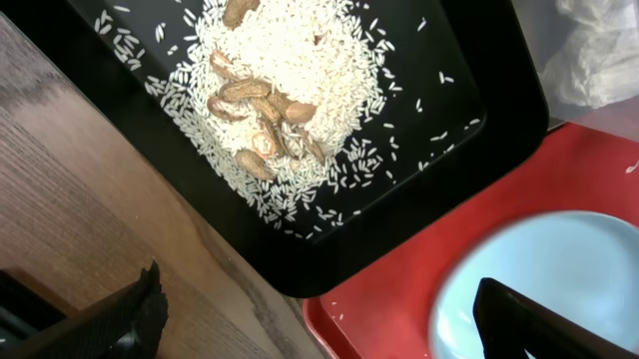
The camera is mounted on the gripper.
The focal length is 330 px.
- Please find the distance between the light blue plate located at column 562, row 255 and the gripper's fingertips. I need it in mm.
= 270
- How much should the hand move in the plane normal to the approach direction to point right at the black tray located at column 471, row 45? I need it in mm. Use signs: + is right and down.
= (+90, -61)
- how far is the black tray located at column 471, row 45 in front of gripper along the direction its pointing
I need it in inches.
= 5.3
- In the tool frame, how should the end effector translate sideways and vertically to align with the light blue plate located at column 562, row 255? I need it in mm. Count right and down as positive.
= (+204, +103)
